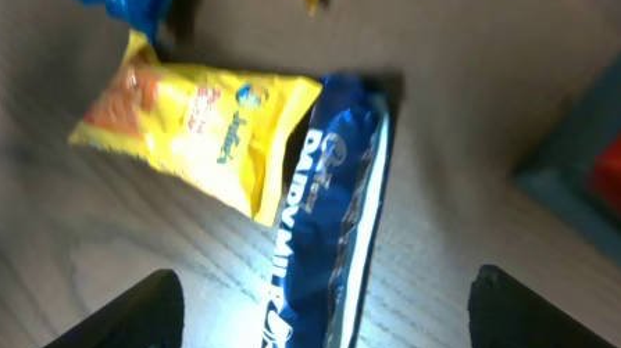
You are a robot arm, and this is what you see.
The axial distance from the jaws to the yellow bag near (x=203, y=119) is 10.7 cm.
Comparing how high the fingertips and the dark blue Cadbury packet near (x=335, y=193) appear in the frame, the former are lower.
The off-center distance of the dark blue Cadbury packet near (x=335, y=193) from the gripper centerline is 0.4 cm to the right.
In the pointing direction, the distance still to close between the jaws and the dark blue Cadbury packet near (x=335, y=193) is 8.7 cm.
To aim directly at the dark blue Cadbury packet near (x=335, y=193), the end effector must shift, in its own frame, down.
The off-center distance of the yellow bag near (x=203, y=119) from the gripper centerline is 5.2 cm to the left.
